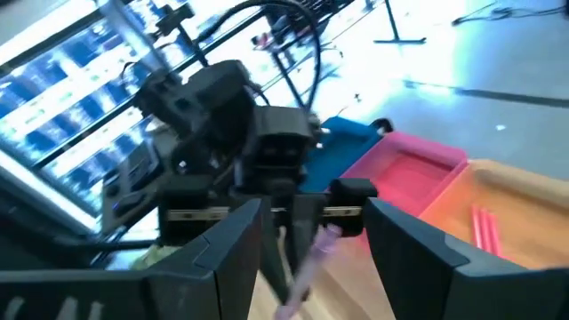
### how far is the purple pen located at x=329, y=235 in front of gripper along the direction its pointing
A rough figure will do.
About 9 cm

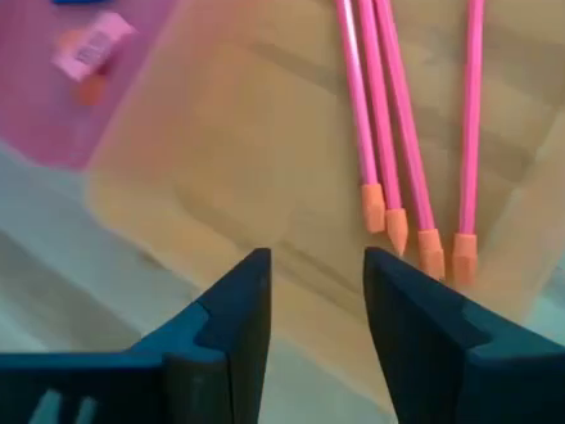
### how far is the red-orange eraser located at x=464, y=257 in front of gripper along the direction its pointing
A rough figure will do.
About 9 cm

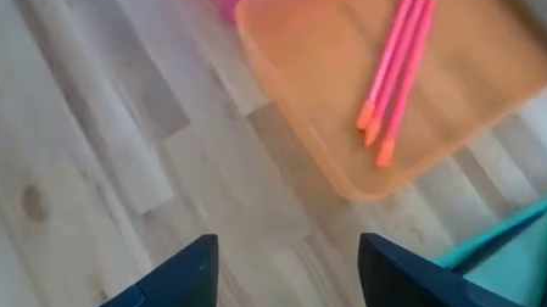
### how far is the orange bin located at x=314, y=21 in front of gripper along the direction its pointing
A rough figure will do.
About 31 cm

